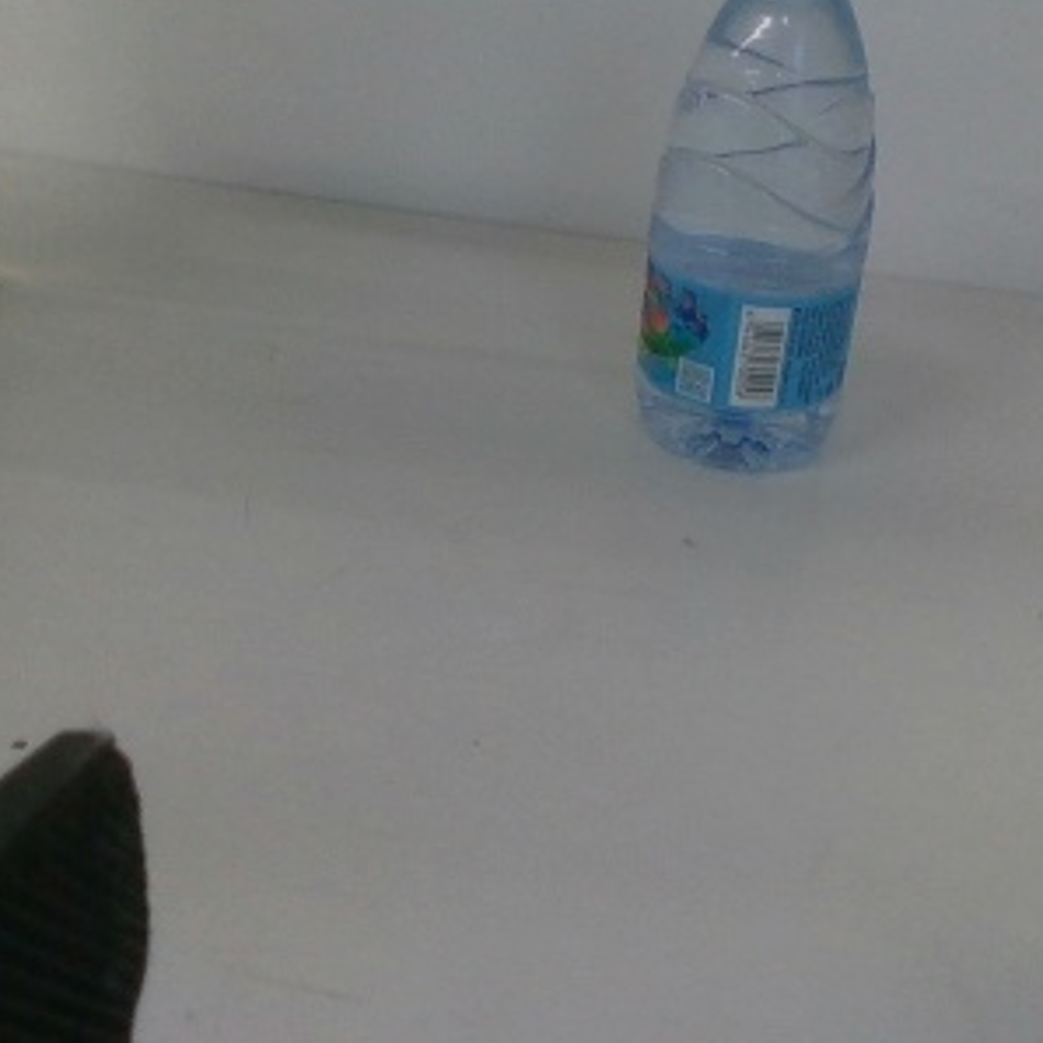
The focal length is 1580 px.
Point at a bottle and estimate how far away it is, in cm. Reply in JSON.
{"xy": [761, 222], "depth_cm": 45.5}
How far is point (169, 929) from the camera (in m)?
0.320
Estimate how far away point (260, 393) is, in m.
0.519
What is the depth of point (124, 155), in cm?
68.1
